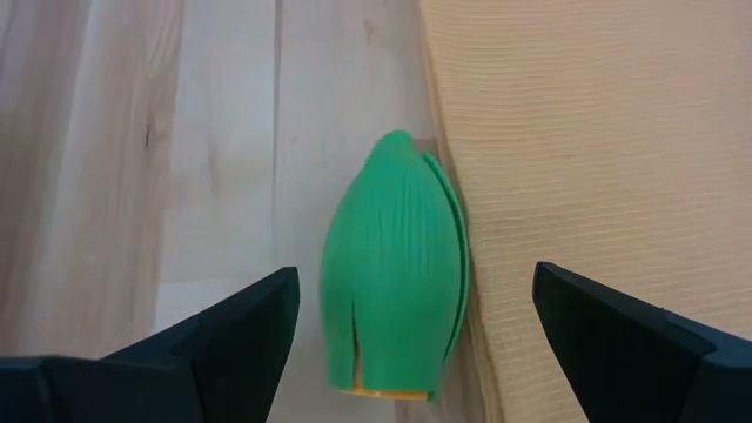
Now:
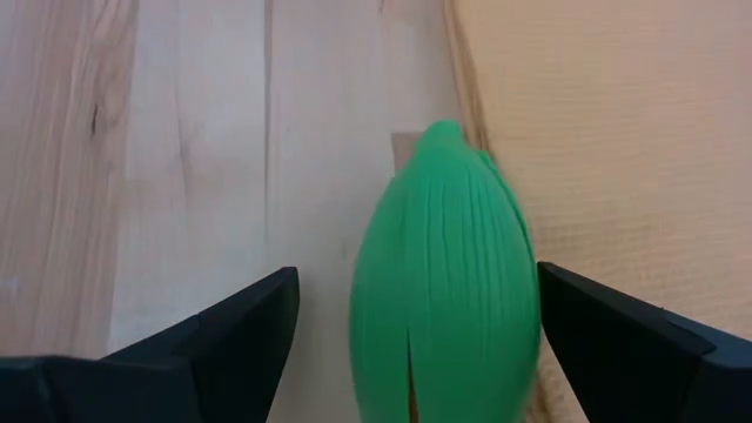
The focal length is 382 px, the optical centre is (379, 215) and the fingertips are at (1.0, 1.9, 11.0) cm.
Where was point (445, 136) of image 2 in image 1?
[394, 143]
